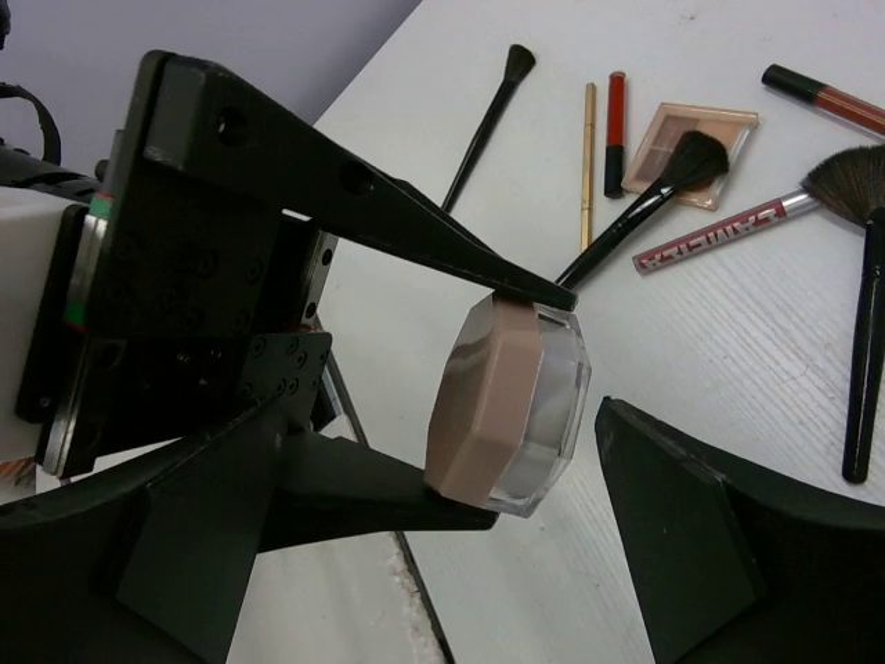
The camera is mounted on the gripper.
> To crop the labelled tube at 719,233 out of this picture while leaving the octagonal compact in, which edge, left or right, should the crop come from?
Right.
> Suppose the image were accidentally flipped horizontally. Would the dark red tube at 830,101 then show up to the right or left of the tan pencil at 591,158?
Left.
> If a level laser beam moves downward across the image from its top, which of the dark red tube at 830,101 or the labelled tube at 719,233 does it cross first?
The dark red tube.
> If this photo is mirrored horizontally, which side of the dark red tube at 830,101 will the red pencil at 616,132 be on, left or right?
Right.
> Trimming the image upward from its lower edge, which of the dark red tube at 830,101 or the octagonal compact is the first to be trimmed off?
The octagonal compact.
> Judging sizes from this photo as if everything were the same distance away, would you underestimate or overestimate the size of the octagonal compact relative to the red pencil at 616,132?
Overestimate.
